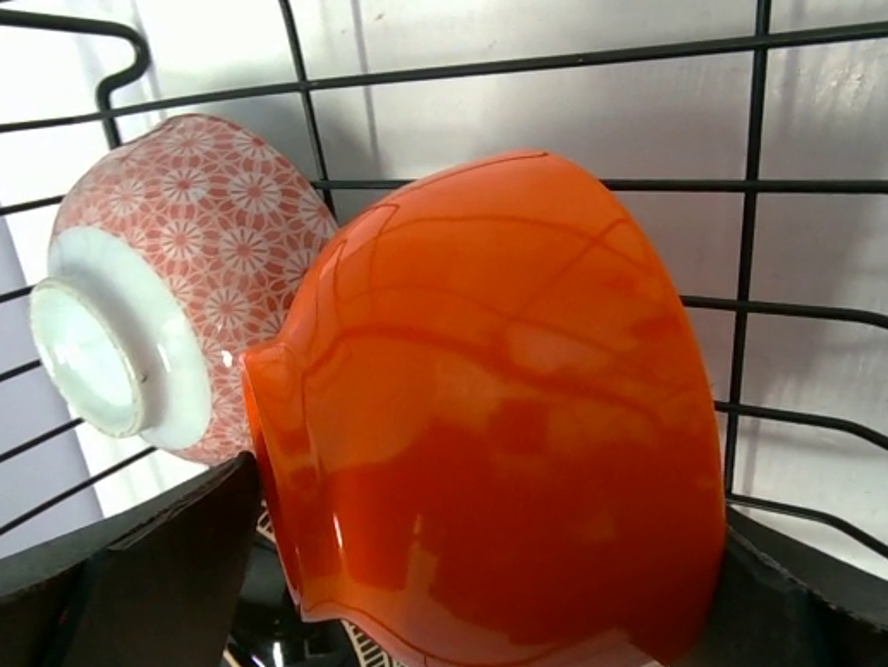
The gripper tips — how far from the red-and-white patterned bowl at (172, 277)? [centimeters]
Answer: Roughly 9.3 centimeters.
Give the straight-line distance between the plain glossy orange bowl at (497, 416) and the tool tip. [centimeters]
Answer: Roughly 6.0 centimeters.
Relative to where the hand is now, is the black striped bowl at (299, 664) left or right?
Answer: Left.
